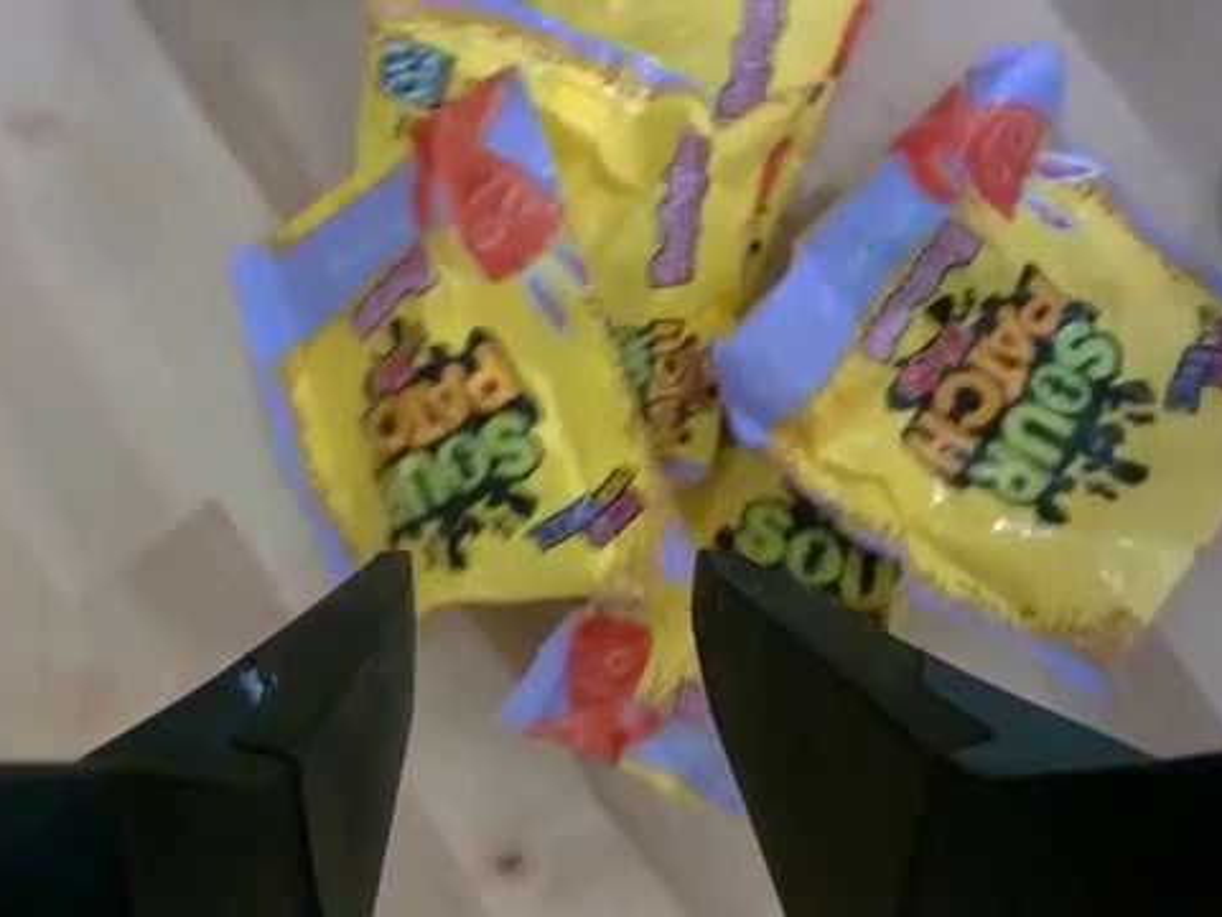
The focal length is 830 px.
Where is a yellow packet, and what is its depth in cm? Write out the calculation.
Position in the image: (1006, 383)
Edges: (884, 541), (1147, 226)
Apparent size = √((1147 - 884)² + (541 - 226)²) = 410 px
True size ≈ 6.7 cm
Distance from the camera = focal length · true size / apparent size = 830 · 6.7 / 410 = 13.6 cm
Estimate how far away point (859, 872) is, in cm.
7.0
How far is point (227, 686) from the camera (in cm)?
6.7
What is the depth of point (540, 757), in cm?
16.1
